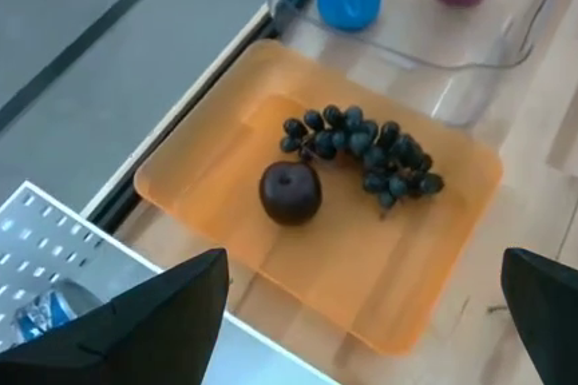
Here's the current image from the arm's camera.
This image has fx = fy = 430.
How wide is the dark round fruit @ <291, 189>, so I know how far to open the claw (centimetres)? 5.1
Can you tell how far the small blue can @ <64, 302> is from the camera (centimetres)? 28.7
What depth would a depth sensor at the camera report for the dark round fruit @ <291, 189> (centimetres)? 36.2
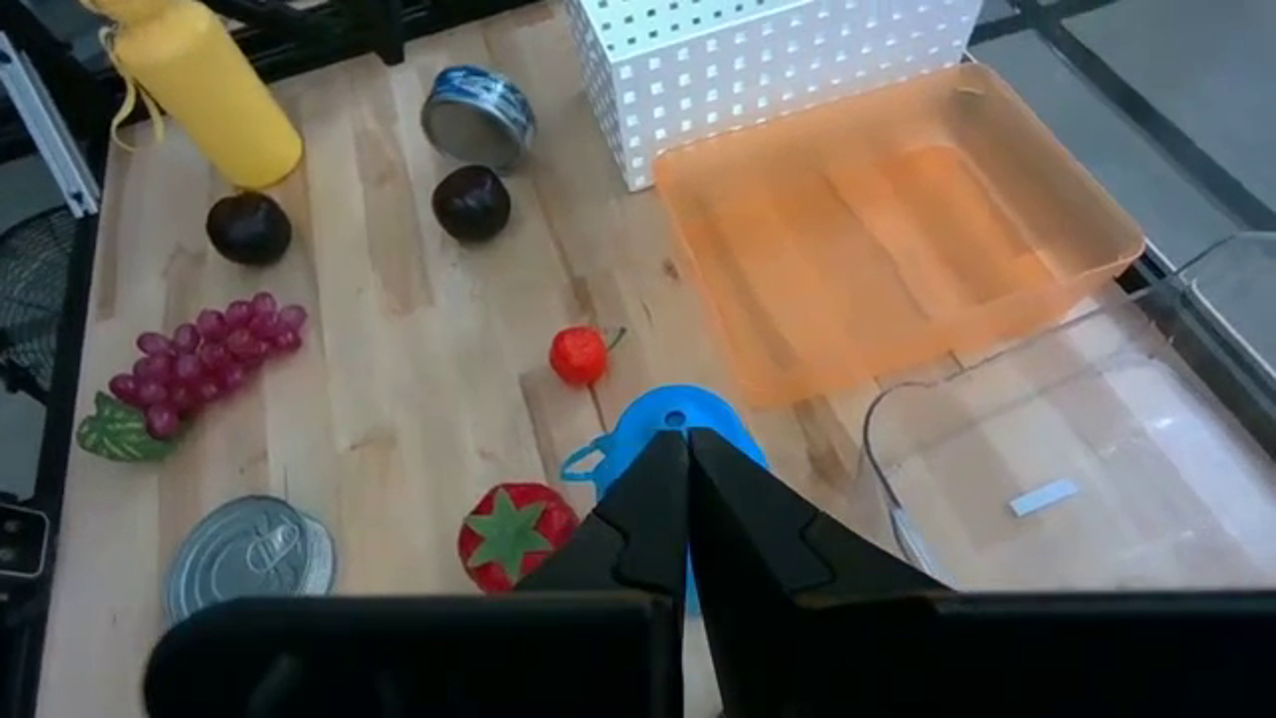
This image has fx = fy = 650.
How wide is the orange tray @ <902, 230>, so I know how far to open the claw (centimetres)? 25.9
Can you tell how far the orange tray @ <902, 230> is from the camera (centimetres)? 47.3
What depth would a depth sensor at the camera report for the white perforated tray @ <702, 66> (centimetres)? 43.5
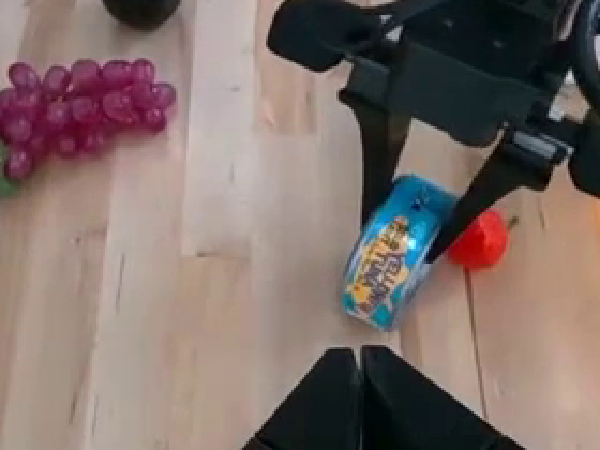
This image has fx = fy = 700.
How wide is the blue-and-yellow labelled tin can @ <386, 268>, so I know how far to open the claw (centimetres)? 4.2
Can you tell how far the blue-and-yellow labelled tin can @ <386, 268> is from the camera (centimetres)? 35.5
